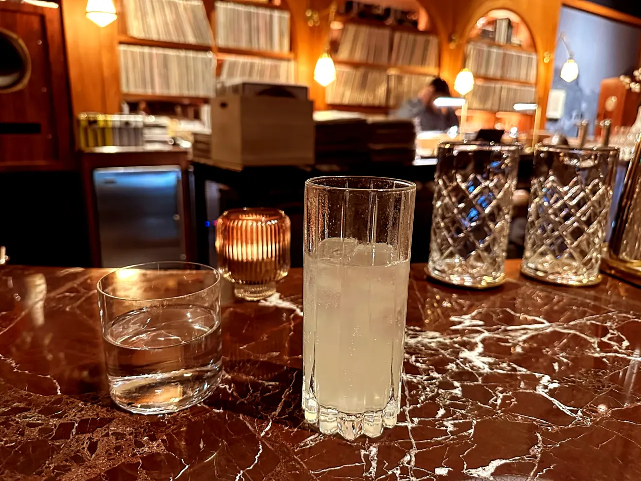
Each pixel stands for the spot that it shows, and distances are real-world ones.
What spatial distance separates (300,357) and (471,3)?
542 centimetres

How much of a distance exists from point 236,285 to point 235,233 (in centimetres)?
11

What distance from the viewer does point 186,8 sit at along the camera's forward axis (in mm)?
3629

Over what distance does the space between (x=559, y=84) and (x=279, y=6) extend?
4.47 m

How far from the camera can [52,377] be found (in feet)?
1.94

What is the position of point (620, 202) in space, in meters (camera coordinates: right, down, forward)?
(0.60, -0.08, 0.97)

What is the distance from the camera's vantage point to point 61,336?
70 cm

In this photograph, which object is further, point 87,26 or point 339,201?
point 87,26

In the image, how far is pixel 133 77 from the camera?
355 cm

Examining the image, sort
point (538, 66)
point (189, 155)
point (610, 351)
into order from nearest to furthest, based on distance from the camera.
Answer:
point (610, 351), point (189, 155), point (538, 66)

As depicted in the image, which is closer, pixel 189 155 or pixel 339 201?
pixel 339 201

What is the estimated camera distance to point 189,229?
3426 mm

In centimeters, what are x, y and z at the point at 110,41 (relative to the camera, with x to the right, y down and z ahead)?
(-149, -141, 342)

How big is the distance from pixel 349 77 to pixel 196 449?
174 inches

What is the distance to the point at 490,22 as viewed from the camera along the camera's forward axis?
586 centimetres

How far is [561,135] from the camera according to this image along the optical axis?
329 cm

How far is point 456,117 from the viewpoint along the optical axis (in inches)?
184

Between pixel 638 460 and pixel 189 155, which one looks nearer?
pixel 638 460

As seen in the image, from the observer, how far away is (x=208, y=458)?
1.49ft

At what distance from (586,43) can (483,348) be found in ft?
24.9

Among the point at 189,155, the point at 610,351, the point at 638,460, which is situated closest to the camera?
the point at 638,460

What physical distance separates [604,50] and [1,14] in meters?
7.57

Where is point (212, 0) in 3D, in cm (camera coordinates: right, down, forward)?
(-84, -186, 374)
